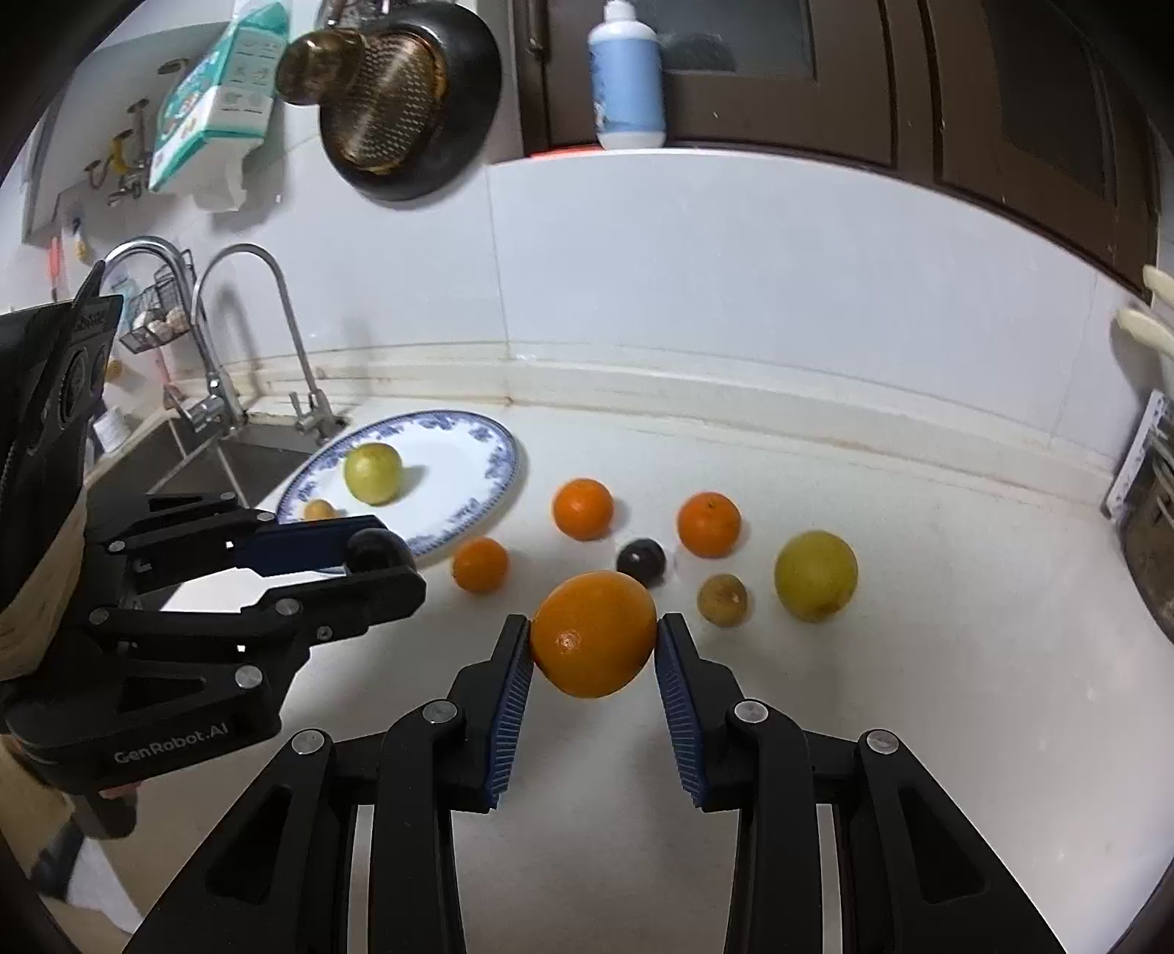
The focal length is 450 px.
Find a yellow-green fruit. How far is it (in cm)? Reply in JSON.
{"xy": [817, 574], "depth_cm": 21.5}
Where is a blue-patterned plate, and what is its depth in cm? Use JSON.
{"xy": [458, 455], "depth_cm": 38.5}
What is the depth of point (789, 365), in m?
0.364
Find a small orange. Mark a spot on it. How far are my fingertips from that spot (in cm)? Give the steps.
Where the fingertips would meet: at (596, 629), depth: about 12.9 cm
Small orange: at (593, 634), depth: about 10.6 cm
Ahead = object depth - fingertip depth = 10.6 - 12.9 = -2.3 cm
Right of the fingertips: about -0.1 cm
Down from the fingertips: about -0.5 cm
Straight-line distance = sqrt(ahead^2 + right^2 + down^2) = sqrt((-2.3)^2 + (-0.1)^2 + (-0.5)^2) = 2.4 cm
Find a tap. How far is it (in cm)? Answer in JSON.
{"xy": [320, 419], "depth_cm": 45.9}
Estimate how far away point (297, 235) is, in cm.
41.5
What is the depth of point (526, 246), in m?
0.369
